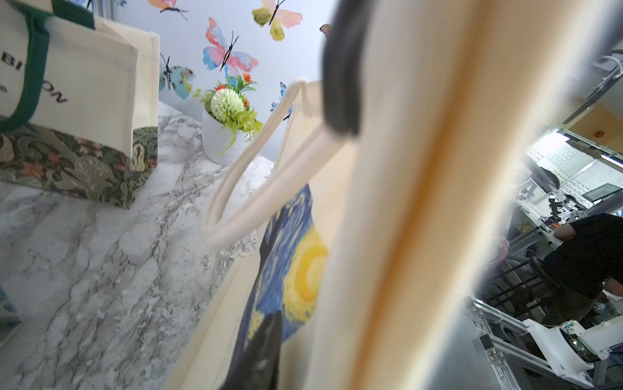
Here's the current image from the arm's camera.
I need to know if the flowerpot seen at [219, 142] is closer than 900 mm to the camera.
yes

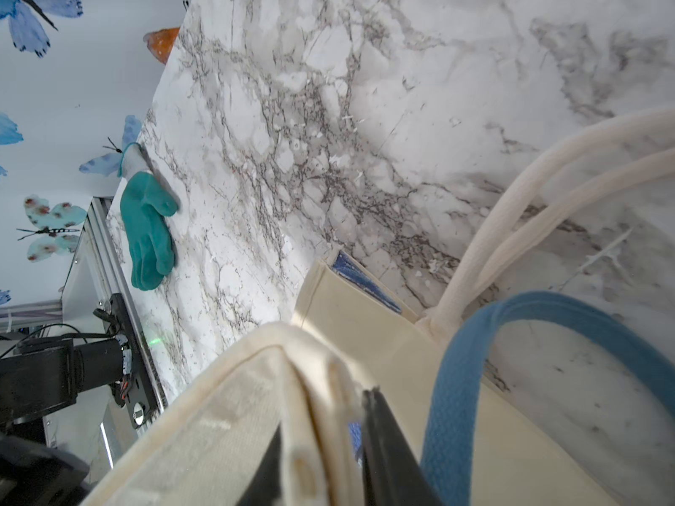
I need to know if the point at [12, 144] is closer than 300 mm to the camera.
no

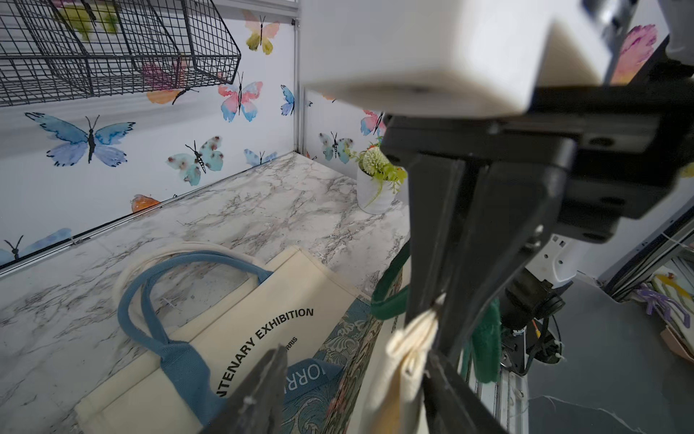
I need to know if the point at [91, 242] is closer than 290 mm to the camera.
no

